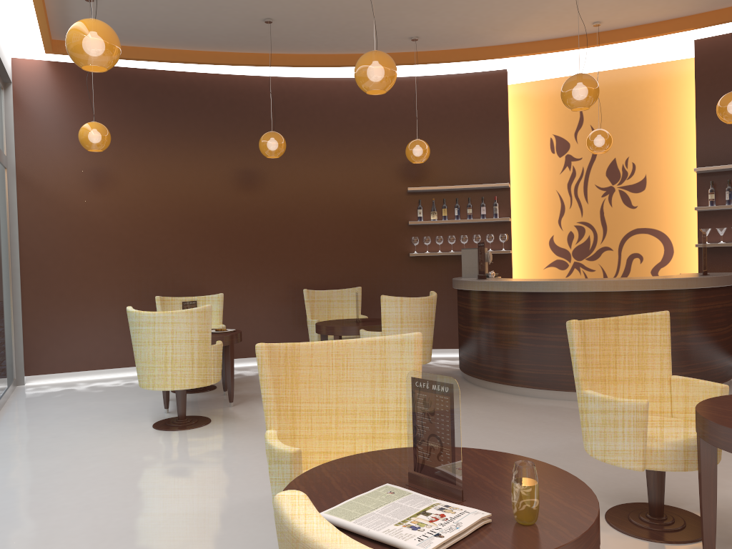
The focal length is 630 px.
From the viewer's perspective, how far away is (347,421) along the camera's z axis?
9.21 ft

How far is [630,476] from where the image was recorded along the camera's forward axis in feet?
12.4

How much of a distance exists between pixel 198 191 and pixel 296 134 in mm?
1497

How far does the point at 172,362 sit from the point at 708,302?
15.5 ft

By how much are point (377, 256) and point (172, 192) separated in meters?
2.79

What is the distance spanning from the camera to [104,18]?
6.78 meters

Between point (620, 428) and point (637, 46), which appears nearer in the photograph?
point (620, 428)

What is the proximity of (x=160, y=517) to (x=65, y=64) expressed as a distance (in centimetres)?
616

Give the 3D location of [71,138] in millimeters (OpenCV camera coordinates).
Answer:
(-3522, -1627, 7572)

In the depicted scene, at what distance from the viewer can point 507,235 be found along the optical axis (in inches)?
325

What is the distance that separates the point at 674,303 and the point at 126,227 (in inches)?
242

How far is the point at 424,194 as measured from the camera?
859 centimetres

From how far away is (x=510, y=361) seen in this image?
6.10m

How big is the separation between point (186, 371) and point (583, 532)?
13.3 ft

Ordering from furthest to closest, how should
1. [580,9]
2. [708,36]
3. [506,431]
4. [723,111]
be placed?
1. [708,36]
2. [580,9]
3. [723,111]
4. [506,431]

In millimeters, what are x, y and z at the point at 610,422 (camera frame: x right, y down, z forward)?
(1128, 682, 2928)

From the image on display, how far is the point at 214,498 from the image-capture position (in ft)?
11.9

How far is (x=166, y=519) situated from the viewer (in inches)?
132

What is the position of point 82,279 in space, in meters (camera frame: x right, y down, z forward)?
(-3.42, 0.06, 7.64)

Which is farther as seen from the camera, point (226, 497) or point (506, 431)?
point (506, 431)

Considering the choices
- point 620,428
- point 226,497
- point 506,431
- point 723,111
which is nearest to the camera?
point 620,428

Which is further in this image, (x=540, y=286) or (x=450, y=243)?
(x=450, y=243)

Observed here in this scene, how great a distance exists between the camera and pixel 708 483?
2.55m
